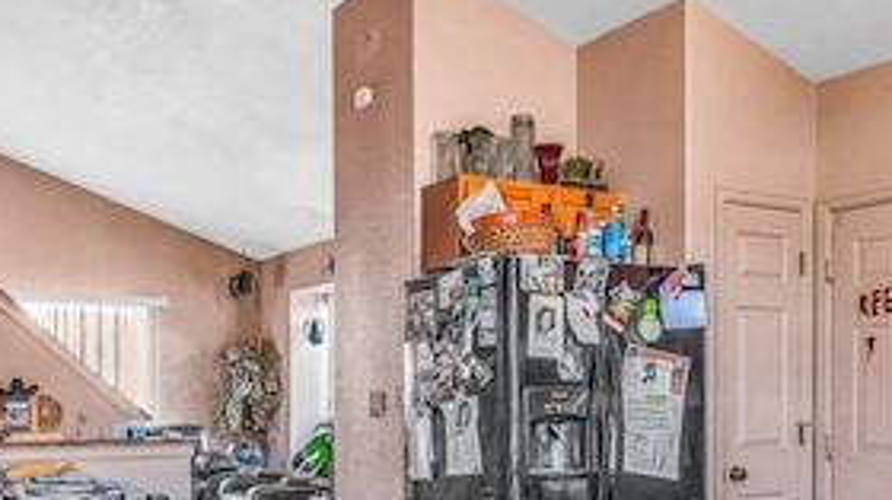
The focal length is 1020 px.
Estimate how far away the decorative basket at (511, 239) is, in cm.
362.6
